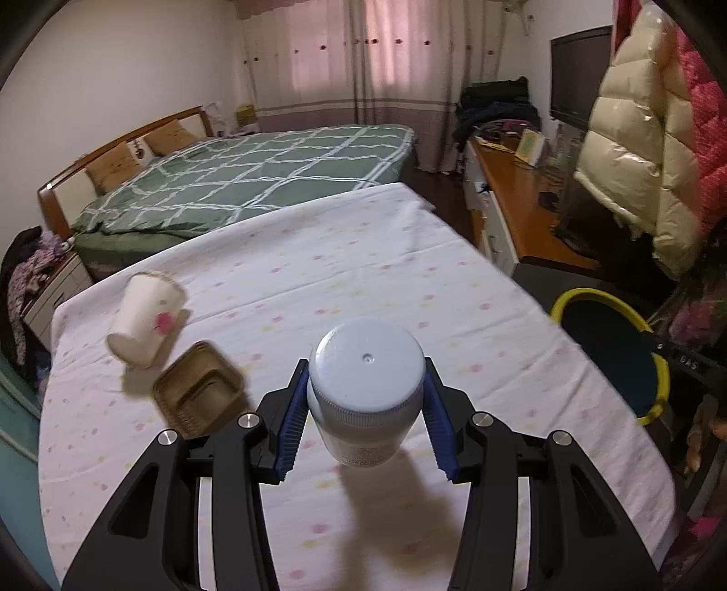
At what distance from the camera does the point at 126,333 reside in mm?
181

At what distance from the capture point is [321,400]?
0.085 m

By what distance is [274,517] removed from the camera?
13.3cm

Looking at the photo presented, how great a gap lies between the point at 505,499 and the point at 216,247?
0.376 metres

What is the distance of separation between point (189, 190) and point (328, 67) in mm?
2207

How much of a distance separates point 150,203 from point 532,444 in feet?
5.529

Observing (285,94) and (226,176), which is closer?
(226,176)

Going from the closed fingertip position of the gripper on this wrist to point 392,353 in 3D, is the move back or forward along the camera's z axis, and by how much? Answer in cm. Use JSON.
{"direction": "back", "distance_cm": 3.7}

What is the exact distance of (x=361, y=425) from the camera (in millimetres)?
83

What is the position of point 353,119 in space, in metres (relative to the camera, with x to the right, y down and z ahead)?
(-0.073, -1.909, 2.525)

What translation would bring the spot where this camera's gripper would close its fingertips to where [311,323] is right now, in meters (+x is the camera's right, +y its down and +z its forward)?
(-0.045, -0.014, 0.121)

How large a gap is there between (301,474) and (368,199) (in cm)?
35.2

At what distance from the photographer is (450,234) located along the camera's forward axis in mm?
352

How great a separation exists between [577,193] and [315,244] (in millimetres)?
716

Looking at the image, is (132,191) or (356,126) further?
(356,126)

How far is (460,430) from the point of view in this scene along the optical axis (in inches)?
2.77

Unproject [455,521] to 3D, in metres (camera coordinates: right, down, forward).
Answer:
(0.060, 0.139, 0.127)

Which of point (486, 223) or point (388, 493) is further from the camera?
point (486, 223)

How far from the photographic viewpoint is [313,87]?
2.355 metres

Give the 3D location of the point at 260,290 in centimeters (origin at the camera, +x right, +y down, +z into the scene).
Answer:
(-10.8, -1.0, 28.7)

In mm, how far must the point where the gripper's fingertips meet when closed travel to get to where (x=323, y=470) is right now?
86

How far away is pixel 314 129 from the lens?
6.494ft

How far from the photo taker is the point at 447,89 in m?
2.068

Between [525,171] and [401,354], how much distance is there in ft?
5.096

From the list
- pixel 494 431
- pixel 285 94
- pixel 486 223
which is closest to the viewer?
pixel 494 431

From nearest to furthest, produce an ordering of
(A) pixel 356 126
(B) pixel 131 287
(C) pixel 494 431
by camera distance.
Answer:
(C) pixel 494 431
(B) pixel 131 287
(A) pixel 356 126

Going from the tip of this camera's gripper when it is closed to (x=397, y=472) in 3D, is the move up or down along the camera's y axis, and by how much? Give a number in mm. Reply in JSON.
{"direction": "down", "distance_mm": 77}
